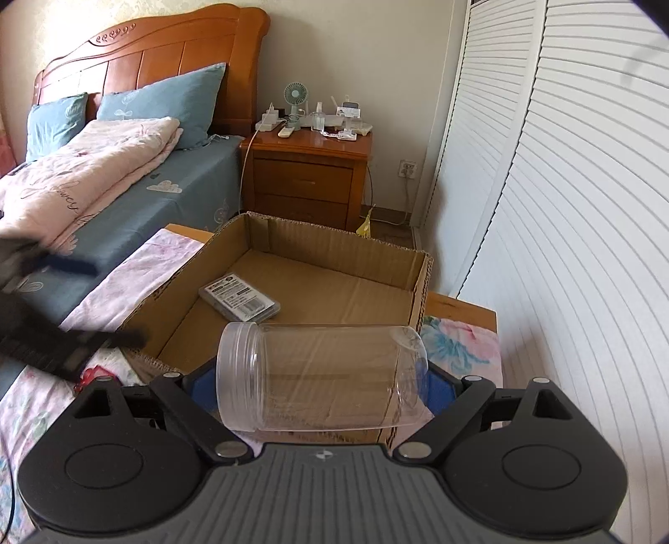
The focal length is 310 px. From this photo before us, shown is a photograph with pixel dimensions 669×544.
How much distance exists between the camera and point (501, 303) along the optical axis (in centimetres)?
54.5

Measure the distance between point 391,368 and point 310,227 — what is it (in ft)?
0.979

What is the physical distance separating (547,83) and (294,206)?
99.4 centimetres

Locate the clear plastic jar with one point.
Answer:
(321,377)

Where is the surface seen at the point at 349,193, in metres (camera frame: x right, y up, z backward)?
(0.094, 0.346, -1.129)

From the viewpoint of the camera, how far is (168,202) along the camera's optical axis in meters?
0.756

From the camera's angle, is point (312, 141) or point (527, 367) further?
point (312, 141)

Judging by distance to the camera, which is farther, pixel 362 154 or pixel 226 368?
pixel 362 154

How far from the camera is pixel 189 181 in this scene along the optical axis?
85.0 cm

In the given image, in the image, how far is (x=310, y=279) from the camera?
1.323 feet

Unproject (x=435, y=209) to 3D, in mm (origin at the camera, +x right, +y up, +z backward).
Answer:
(497, 344, -1308)

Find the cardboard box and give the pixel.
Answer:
(420, 285)

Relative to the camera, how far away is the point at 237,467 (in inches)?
1.98

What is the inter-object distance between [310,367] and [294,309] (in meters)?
0.253

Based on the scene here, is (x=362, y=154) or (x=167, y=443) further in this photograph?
(x=362, y=154)

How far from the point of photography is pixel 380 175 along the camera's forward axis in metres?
1.454

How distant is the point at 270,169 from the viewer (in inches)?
43.35

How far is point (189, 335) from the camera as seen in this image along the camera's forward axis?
318mm

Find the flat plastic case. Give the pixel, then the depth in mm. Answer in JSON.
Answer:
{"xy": [239, 295], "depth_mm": 349}

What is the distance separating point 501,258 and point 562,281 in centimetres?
22.3
